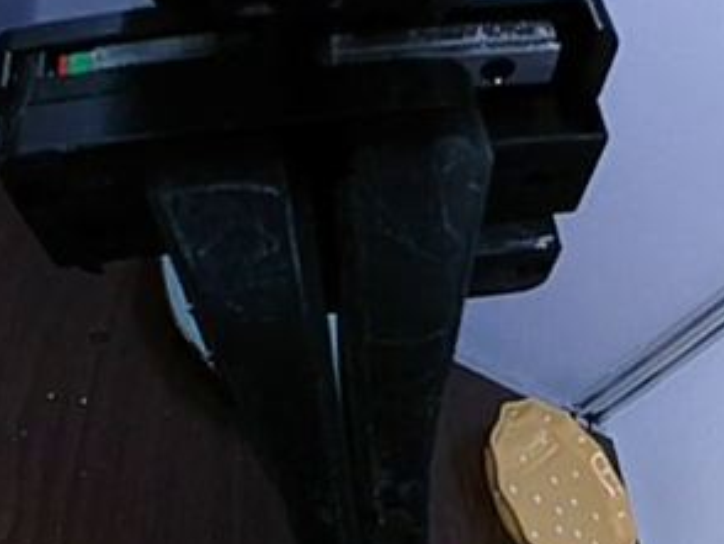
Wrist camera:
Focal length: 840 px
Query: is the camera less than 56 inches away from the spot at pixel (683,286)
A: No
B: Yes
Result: B
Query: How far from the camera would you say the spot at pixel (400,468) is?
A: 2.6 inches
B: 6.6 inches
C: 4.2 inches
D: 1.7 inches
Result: C
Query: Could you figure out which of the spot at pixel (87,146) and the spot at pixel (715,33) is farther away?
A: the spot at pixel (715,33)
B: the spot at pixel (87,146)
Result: A
